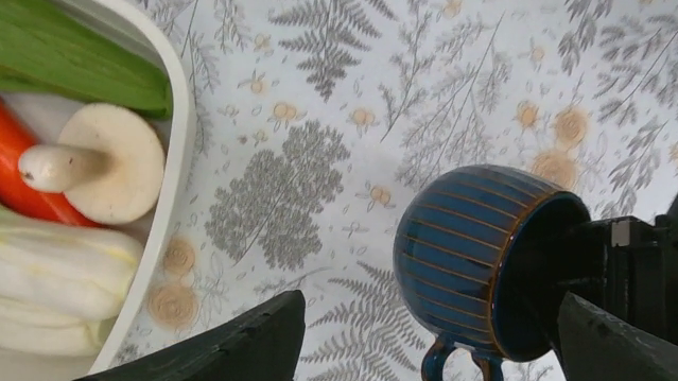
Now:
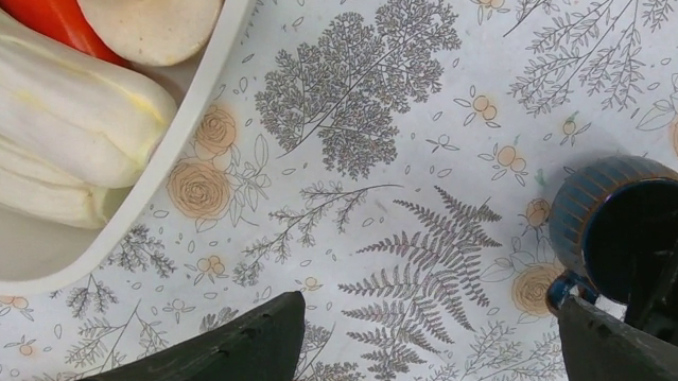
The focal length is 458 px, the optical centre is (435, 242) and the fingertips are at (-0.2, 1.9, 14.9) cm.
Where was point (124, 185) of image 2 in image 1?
[112, 315]
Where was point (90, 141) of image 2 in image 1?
[83, 289]
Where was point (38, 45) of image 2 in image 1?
[38, 228]
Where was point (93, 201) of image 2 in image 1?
[91, 332]
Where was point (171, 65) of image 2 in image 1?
[135, 219]
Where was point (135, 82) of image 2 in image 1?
[110, 238]
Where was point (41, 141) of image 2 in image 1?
[47, 297]
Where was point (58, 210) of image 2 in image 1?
[65, 345]
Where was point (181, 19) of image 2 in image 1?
[138, 186]
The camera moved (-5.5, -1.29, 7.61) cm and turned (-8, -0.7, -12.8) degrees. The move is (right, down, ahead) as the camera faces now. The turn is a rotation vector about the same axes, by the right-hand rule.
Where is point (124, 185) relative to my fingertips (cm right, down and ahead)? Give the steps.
Match in image 1: (112, 315)
Lens distortion: small
Without the rotation = (112, 315) rotated by (8, 0.7, 12.8) degrees = (120, 179)
Parallax in y = 179 - 185 = -6 px, too small to triangulate
Estimated depth ~ 22.5 cm
Right of the camera ~ -15.5 cm
Down from the camera ~ -2.9 cm
Offset = (right, down, depth) - fingertips = (-15.5, -2.9, 22.5) - (-0.2, 1.9, 14.9) = (-15.3, -4.8, 7.6) cm
Between the fingers? no
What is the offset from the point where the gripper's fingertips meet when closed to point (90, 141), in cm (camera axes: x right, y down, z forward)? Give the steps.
Match in image 1: (83, 289)
Lens distortion: small
Without the rotation = (83, 289) rotated by (8, 0.7, 12.8) degrees = (95, 147)
Parallax in y = 147 - 141 = 6 px, too small to triangulate
Estimated depth ~ 20.3 cm
Right of the camera ~ -15.5 cm
Down from the camera ~ -4.5 cm
Offset = (right, down, depth) - fingertips = (-15.5, -4.5, 20.3) - (-0.2, 1.9, 14.9) = (-15.3, -6.4, 5.4) cm
Between the fingers? no
